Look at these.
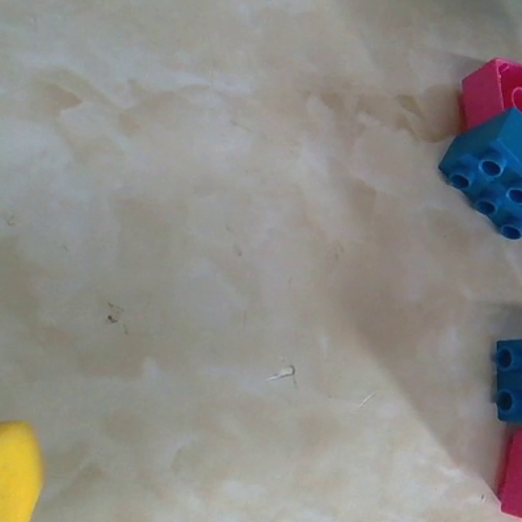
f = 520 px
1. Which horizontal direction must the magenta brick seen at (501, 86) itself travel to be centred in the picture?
Left.
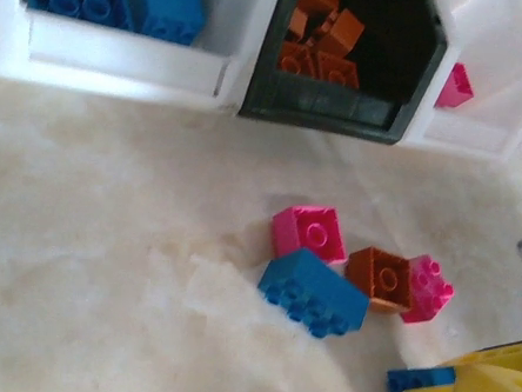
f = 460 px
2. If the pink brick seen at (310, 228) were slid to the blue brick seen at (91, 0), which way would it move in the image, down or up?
Up.
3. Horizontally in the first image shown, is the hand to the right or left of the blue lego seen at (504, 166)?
Left.
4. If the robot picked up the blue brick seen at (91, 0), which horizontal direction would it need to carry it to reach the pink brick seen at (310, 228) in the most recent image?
Right.
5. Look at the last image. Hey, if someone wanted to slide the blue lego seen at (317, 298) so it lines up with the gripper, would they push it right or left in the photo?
Left.
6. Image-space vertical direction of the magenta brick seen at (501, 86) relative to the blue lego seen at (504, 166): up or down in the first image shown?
Up.
